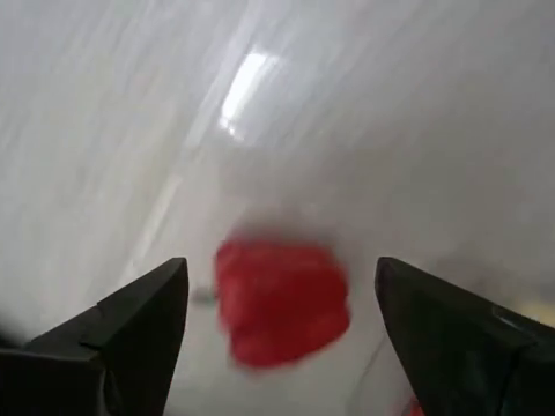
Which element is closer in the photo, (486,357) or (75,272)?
(486,357)

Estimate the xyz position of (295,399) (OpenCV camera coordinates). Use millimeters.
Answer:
(13, 140, 273)

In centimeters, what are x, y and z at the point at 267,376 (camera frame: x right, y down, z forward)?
(-0.8, 12.2, 27.0)

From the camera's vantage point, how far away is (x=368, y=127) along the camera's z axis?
0.761 ft

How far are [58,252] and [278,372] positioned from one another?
0.591 feet

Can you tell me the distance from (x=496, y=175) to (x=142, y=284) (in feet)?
0.740

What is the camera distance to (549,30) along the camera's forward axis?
219 millimetres

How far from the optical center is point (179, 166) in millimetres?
240

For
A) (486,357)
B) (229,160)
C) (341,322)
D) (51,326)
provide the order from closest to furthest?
(486,357)
(341,322)
(229,160)
(51,326)

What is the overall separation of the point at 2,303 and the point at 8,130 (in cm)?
13.1

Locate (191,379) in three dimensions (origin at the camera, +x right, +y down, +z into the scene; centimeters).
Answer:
(-6.4, 12.8, 27.3)

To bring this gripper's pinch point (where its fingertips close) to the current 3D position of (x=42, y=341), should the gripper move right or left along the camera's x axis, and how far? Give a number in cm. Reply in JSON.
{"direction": "left", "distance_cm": 4.0}

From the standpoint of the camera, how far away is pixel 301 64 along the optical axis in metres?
0.225

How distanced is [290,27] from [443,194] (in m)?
0.137

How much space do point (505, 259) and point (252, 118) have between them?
18.2 centimetres

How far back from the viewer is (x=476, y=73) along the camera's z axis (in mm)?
224

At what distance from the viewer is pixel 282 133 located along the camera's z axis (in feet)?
0.767

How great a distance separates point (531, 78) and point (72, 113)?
0.279 m

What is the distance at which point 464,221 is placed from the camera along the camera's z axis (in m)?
0.242

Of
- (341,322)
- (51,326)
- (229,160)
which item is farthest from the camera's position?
(51,326)

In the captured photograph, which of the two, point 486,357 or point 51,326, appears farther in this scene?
point 51,326

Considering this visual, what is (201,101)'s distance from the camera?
9.10 inches

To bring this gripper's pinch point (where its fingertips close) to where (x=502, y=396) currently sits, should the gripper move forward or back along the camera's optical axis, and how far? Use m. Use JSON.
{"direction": "back", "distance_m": 0.047}

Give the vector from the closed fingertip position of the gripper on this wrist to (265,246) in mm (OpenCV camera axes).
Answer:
(-9, 4, 125)

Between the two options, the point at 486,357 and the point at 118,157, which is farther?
the point at 118,157

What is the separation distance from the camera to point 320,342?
209mm

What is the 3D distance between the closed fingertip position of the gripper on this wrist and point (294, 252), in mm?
119
